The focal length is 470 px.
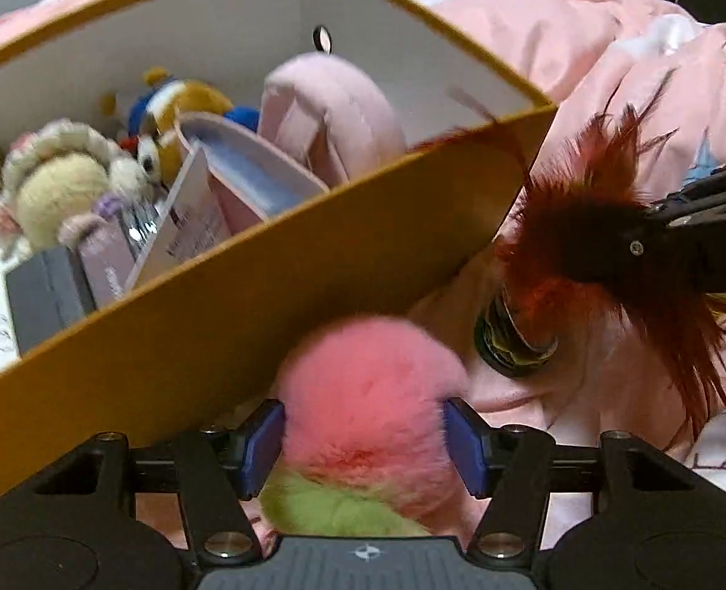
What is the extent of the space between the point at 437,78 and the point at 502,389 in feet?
0.520

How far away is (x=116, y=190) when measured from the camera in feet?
0.681

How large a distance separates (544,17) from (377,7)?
0.518 ft

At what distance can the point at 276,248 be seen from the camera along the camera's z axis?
0.131 meters

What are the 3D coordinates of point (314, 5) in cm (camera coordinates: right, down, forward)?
(-3.4, -20.1, 27.8)

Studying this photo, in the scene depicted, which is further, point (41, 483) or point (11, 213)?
point (11, 213)

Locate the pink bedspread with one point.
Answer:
(674, 39)

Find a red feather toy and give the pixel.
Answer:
[582,218]

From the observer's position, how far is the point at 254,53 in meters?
0.296

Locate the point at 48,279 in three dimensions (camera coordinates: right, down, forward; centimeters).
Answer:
(-12.4, -0.7, 15.3)

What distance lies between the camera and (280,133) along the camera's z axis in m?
0.156

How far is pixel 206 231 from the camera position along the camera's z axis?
146 mm

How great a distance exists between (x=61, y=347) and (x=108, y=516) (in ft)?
0.206

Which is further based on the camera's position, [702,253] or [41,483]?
[702,253]

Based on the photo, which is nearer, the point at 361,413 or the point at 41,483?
the point at 41,483

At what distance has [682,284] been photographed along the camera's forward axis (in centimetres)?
11.5

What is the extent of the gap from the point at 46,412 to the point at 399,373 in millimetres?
111

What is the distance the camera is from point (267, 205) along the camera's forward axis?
0.489 ft

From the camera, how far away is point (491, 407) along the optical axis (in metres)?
0.190

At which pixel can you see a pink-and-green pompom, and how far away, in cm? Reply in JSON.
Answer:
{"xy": [367, 399], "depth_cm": 12.6}
